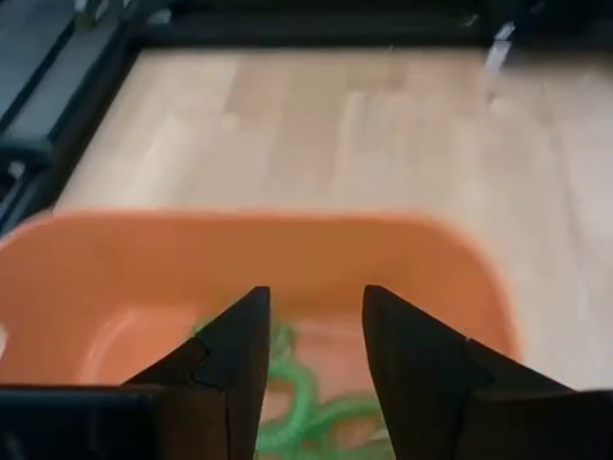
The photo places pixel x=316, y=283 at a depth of 199mm.
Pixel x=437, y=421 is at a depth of 70mm.
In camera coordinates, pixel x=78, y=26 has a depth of 2098mm.
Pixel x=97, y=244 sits 186mm from the camera.
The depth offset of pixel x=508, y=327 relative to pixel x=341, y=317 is -77mm.
